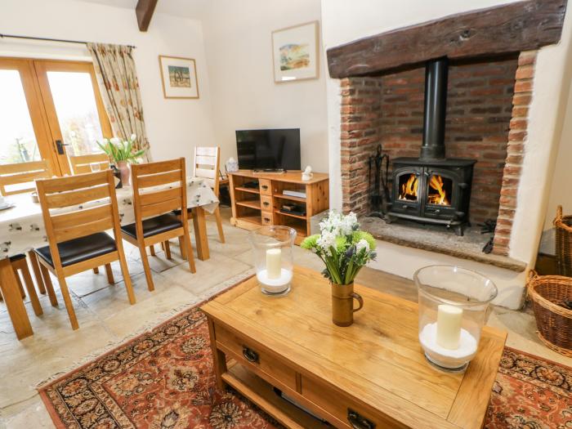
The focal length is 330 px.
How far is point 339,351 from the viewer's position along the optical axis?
1120mm

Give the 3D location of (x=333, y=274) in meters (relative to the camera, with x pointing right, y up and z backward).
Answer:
(0.17, -0.22, -1.18)

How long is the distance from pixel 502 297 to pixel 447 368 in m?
1.39

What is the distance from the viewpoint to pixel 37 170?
2.86 m

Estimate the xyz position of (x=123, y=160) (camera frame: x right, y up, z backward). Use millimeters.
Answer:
(-1250, 416, -2531)

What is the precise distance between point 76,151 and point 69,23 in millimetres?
1381

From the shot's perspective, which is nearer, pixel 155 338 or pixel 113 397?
pixel 113 397

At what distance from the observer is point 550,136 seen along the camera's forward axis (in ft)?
5.89

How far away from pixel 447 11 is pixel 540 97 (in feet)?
2.43

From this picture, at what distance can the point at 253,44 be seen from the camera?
4.05 meters

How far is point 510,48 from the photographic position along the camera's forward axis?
1.82 m

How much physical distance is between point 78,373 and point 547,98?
2.89 meters

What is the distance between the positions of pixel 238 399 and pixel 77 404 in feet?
2.50

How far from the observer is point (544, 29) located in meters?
1.70

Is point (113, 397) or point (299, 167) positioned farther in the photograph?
point (299, 167)

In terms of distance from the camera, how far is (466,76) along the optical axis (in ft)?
8.09

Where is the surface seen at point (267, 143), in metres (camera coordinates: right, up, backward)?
(-0.21, 0.82, -3.80)

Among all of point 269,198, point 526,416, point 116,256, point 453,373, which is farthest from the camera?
point 269,198

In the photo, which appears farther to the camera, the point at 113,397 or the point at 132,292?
the point at 132,292

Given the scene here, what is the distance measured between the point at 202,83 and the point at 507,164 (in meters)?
4.13

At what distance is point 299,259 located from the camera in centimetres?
296

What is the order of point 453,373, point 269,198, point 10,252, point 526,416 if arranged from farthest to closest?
point 269,198 → point 10,252 → point 526,416 → point 453,373

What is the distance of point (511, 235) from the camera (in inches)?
80.0
